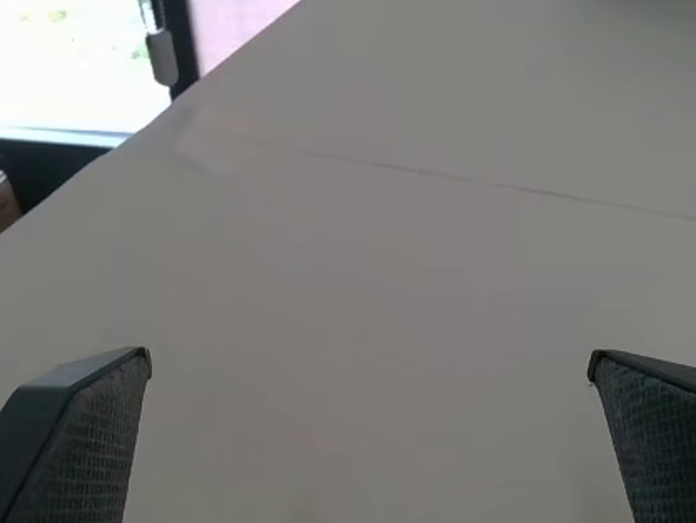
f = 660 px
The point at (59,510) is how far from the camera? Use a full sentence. The camera sees the point at (59,510) at a depth of 6.5cm.
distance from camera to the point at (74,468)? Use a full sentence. Judging by eye, the point at (74,468) is 6.9cm from the camera.
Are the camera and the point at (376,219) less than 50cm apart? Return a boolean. True
